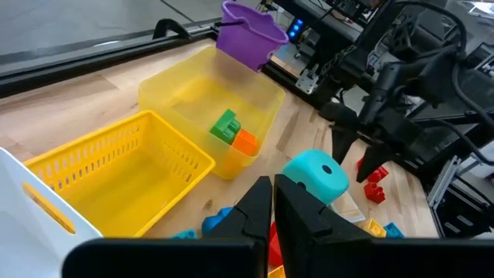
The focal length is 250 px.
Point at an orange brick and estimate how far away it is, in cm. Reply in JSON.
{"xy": [245, 143], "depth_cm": 35.5}
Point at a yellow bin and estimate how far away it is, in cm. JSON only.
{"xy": [202, 86], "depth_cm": 52.3}
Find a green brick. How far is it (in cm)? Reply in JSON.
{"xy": [225, 124], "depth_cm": 40.9}
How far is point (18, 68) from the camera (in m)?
0.321
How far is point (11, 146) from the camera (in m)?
0.268
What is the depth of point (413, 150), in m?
0.420
